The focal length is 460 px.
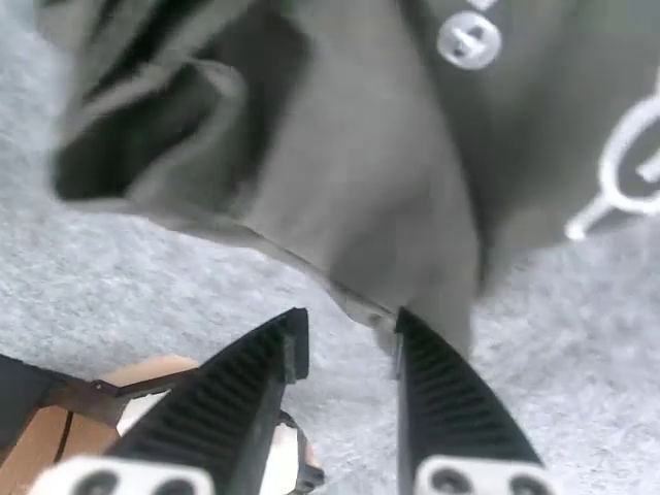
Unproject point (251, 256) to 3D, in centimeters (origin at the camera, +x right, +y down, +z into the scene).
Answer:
(-3.5, 0.3, 18.6)

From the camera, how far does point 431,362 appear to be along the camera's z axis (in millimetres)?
108

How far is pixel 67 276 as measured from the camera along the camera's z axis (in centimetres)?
20.7

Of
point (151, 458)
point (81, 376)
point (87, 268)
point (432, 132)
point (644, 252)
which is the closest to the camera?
point (151, 458)

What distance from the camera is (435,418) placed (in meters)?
0.090

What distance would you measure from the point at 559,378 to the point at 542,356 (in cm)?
1.9

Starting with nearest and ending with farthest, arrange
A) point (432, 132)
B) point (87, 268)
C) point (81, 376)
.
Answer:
point (432, 132) → point (87, 268) → point (81, 376)

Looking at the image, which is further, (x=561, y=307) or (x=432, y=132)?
(x=561, y=307)

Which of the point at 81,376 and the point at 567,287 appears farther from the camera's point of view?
the point at 81,376

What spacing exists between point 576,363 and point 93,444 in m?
0.279

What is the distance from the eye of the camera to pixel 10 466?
24.2cm

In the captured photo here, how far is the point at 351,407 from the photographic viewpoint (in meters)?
0.243

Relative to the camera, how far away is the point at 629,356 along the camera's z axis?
0.196m

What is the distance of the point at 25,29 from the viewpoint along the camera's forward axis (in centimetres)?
13.9

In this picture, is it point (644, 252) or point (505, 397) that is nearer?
point (644, 252)

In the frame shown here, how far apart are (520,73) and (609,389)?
159mm

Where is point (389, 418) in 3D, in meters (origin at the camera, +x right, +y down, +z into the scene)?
(0.026, 0.090, 0.246)

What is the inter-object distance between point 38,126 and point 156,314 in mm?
94

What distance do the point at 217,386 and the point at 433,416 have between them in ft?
0.148

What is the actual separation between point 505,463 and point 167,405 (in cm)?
6.3

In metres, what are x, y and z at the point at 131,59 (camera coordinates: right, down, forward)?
(-0.056, -0.051, 0.126)

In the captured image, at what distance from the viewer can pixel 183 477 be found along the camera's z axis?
7.4cm

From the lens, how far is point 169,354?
23.6 centimetres
